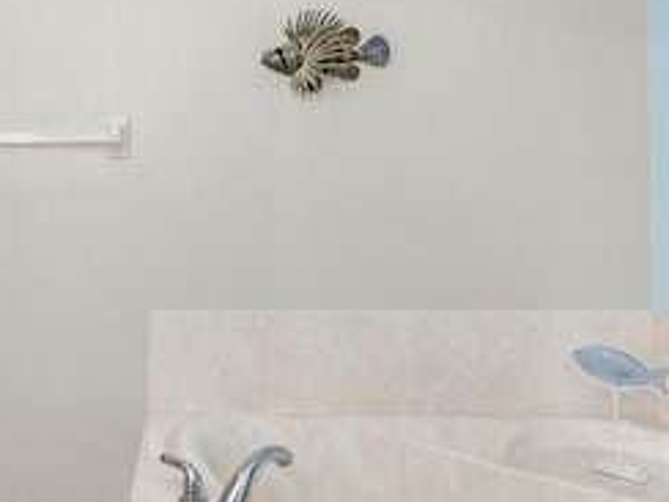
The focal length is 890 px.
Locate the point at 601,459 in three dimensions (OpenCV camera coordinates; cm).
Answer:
(67, 52, 247)

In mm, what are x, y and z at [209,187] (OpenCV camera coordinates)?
(-372, -188, 2578)

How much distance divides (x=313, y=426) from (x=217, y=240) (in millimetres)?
598

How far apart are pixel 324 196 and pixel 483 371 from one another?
685 mm

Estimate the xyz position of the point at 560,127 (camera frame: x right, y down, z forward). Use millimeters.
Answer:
(646, -369, 2690)

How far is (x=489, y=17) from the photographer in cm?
263

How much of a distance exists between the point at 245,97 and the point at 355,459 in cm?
105

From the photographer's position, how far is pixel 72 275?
2.55 m

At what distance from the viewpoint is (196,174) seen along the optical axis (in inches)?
101

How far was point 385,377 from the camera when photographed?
8.74 ft

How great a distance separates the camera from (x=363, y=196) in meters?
2.64

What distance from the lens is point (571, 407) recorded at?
2.73 metres

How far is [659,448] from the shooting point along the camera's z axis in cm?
242

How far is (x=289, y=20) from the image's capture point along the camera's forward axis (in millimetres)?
2553

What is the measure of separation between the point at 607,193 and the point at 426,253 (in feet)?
1.82

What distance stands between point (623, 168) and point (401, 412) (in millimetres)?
962

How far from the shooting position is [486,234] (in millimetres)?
2694

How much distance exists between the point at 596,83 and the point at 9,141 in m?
1.70
